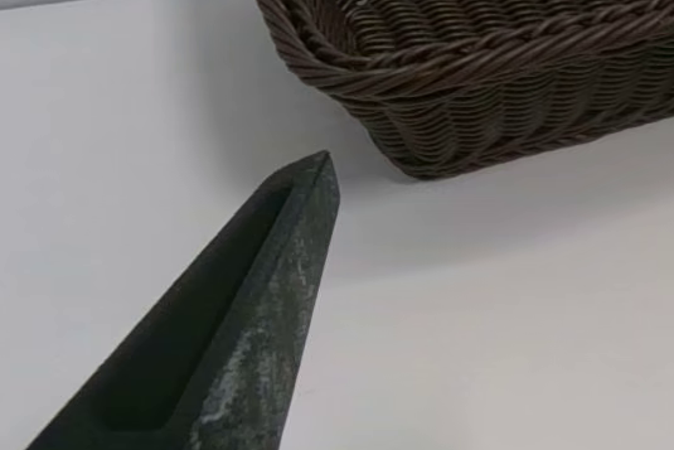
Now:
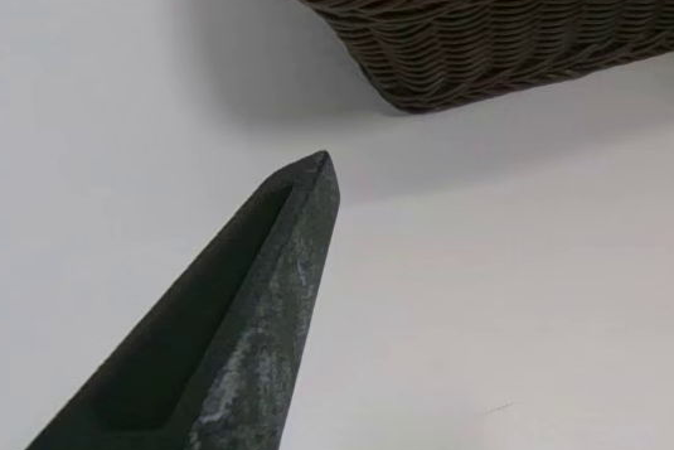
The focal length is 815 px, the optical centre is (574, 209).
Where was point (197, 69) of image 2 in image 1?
[203, 131]
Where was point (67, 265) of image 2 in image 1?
[72, 344]
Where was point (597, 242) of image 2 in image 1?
[611, 321]
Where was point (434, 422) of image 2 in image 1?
out of view
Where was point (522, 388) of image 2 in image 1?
out of view
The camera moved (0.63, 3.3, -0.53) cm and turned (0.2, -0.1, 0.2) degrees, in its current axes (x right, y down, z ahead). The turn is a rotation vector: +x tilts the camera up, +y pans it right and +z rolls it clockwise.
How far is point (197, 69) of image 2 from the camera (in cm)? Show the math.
In image 1: (203, 131)
Lens distortion: small
Without the rotation = (203, 131) rotated by (-0.2, 0.1, -0.2) degrees = (205, 135)
Parallax in y = 135 - 69 = 66 px
Pixels from centre = 135 - 209 = -74 px
Depth = (focal length · move down - pixels from centre · move ahead) / parallax = (815 · 3.3 - (-74) · (-0.53)) / 66 = (2689.5 - 39.22) / 66 = 2650.28 / 66 = 40.2 cm
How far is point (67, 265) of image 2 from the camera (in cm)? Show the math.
In image 1: (72, 344)
Lens distortion: small
Without the rotation = (72, 344) rotated by (-0.2, 0.1, -0.2) degrees = (74, 349)
Parallax in y = 349 - 265 = 84 px
Pixels from centre = 349 - 209 = 140 px
Depth = (focal length · move down - pixels from centre · move ahead) / parallax = (815 · 3.3 - 140 · (-0.53)) / 84 = (2689.5 - (-74.2)) / 84 = 2763.7 / 84 = 32.9 cm
